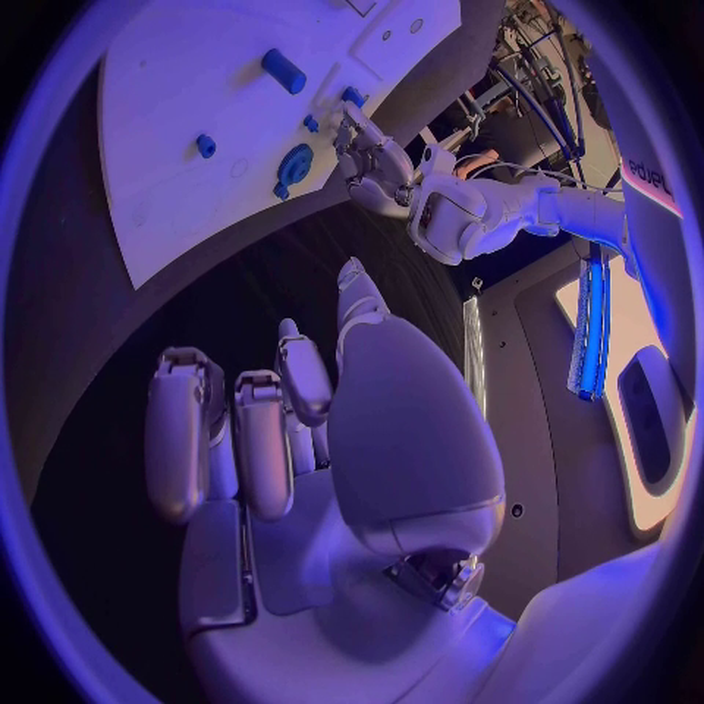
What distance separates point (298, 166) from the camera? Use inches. I'd say 9.1 in.
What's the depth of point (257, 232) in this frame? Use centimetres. It's 33.3 cm away.
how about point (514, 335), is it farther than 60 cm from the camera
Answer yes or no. yes
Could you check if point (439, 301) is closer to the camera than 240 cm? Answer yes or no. yes
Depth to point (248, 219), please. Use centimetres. The depth is 27.9 cm.
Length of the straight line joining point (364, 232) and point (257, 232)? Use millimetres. 1141 mm
